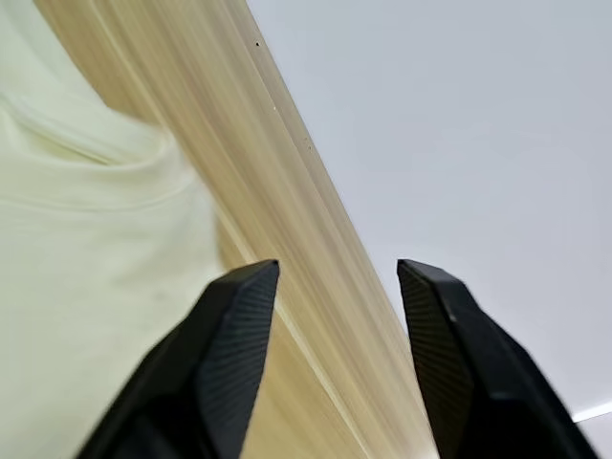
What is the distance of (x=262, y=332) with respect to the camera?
8.5 cm

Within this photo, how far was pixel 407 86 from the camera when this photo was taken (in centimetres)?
41.3

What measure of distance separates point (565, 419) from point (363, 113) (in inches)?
17.63

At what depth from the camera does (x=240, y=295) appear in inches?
2.74

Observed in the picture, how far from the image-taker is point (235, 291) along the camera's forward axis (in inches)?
2.75

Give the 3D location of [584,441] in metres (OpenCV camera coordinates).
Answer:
(0.049, 0.035, 0.050)

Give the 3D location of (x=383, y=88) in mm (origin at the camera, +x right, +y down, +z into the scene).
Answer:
(106, -225, 418)

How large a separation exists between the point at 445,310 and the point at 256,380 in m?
0.053

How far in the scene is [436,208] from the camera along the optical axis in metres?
0.485

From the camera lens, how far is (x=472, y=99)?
0.414 m

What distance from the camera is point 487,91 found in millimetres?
408

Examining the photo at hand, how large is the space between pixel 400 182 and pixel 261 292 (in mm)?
441

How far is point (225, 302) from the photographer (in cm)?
6.7

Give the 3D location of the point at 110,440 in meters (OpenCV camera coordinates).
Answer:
(-0.035, 0.034, 0.050)

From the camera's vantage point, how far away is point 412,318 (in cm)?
8.4
